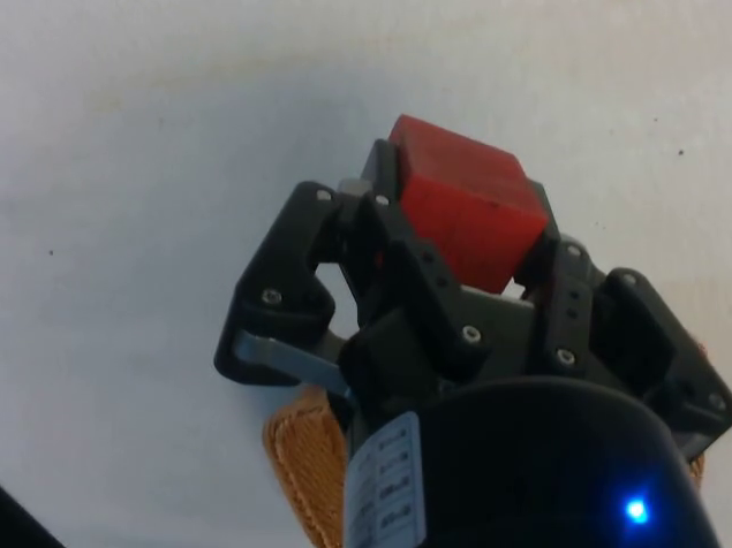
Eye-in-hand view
> Estimate how far from the lens the spot at pixel x=627, y=151 is. Round it.
Depth: 0.41 meters.
> From the spot at pixel x=201, y=193, how far is the spot at pixel x=627, y=151? Round it.
The distance is about 0.25 meters.
> Which object has the greater depth, the spot at pixel x=16, y=97 or the spot at pixel x=696, y=258?
It's the spot at pixel x=696, y=258.
> How far away from the viewer does the spot at pixel x=718, y=71 sit? Round it.
It's 0.38 meters away.
